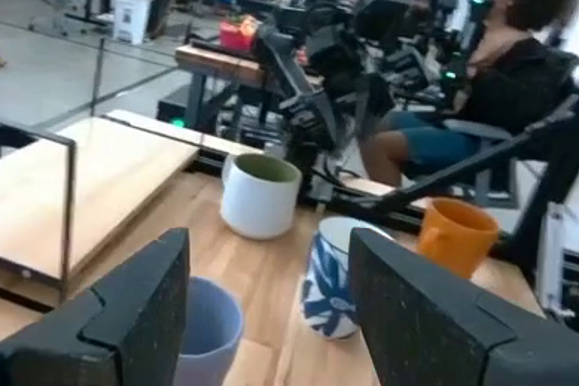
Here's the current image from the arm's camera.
sensor-to-blue-grey mug at x=203, y=319 distance (centimeters) ... 39
in-plane offset from the gripper's centerline to the blue-grey mug at x=203, y=319 (centimeters; count right and up as positive) ... [-3, -19]
